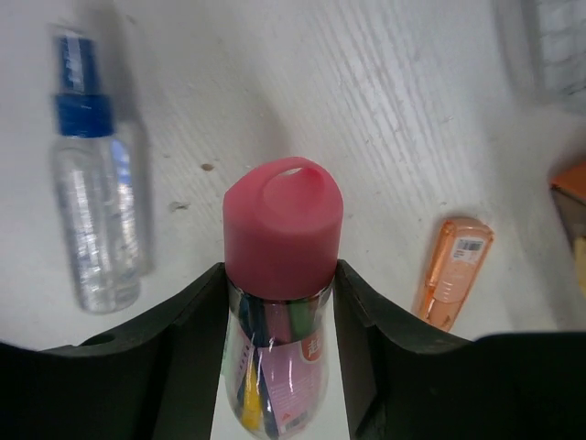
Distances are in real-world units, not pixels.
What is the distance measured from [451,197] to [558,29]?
3.36 inches

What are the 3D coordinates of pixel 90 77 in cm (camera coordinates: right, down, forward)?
(-8.3, -5.9, 14.5)

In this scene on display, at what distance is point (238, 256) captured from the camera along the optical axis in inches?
4.87

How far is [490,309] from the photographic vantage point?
22.9cm

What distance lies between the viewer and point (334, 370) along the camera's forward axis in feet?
0.820

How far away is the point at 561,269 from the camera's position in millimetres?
216

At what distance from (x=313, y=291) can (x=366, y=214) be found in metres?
0.080

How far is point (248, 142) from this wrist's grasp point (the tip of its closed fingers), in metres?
0.067

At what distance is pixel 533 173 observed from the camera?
18.9 cm

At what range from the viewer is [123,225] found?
6.95 inches

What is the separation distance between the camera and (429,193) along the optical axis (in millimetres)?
192

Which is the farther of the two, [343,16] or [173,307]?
[343,16]

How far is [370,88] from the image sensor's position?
0.168 meters

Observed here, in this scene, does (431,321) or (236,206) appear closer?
(236,206)

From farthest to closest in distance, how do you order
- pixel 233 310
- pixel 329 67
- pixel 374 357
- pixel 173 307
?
1. pixel 329 67
2. pixel 233 310
3. pixel 173 307
4. pixel 374 357

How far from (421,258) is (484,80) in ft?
0.324

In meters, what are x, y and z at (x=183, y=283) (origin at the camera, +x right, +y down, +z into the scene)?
(-0.066, 0.036, 0.215)

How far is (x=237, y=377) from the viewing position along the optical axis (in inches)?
6.29

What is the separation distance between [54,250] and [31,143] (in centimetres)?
6.2

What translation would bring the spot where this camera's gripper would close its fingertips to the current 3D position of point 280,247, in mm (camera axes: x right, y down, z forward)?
(1, -11, -33)

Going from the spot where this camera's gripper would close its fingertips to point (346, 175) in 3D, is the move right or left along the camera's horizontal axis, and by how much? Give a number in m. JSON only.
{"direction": "right", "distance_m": 0.032}

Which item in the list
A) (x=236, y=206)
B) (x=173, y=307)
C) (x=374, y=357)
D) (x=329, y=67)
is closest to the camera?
(x=374, y=357)

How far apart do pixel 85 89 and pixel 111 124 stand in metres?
0.016

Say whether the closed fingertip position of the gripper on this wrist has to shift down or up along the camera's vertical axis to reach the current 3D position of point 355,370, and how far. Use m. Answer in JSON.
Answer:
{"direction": "down", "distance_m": 0.019}

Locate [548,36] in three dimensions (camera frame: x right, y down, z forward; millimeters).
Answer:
(112, -82, 157)

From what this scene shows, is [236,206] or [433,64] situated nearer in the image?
[236,206]

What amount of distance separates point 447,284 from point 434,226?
1.34 inches
